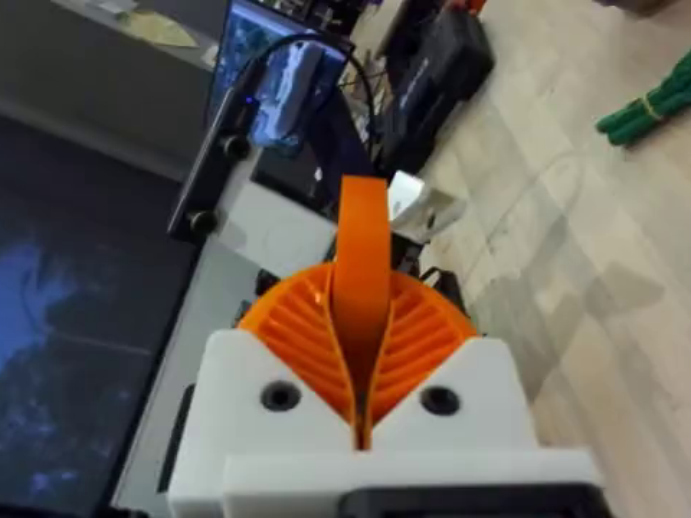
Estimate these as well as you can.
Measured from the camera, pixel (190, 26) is 328.6 cm away.
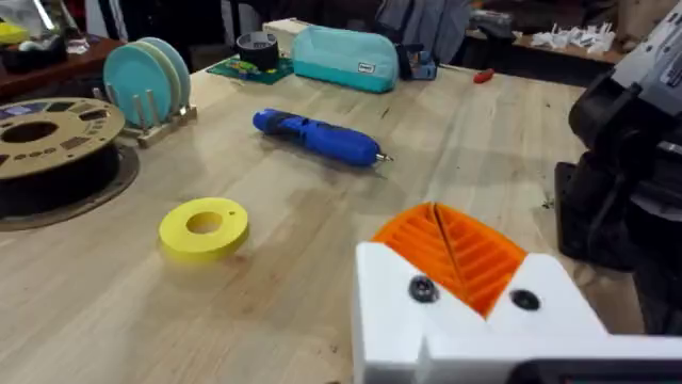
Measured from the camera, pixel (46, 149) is 41.4 cm away.
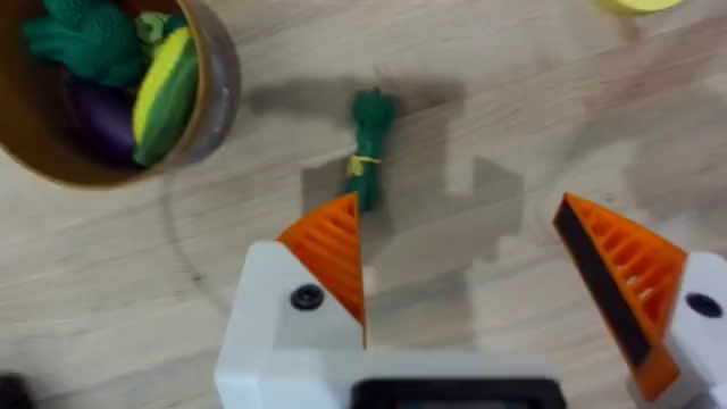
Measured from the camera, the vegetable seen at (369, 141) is 32.5 cm away.
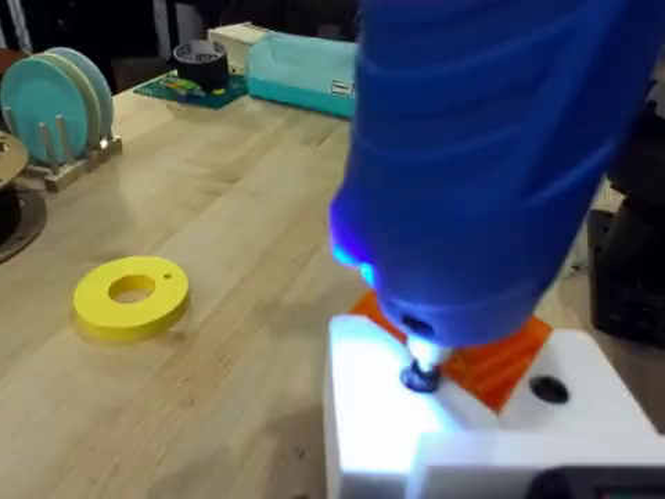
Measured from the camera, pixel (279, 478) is 29.4 cm away.
